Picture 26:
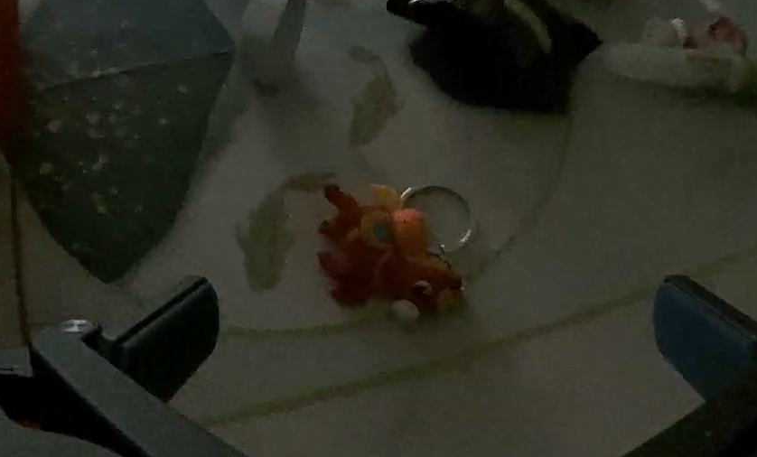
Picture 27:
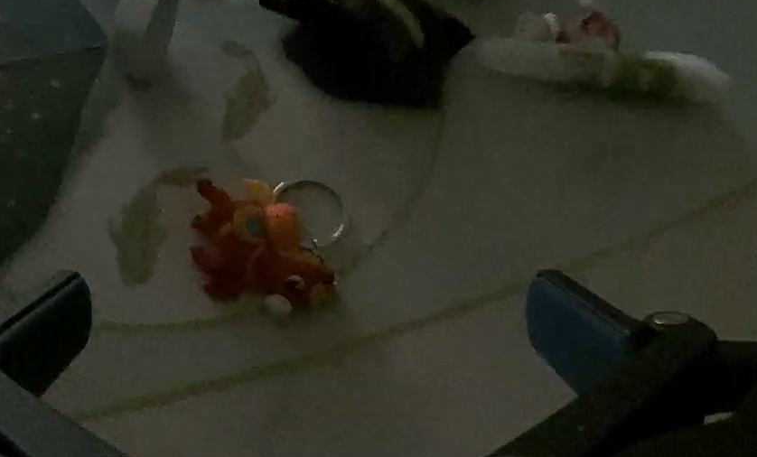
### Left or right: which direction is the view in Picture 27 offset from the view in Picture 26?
right

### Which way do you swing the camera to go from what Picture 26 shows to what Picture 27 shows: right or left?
right

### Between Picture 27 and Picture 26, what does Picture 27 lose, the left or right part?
left

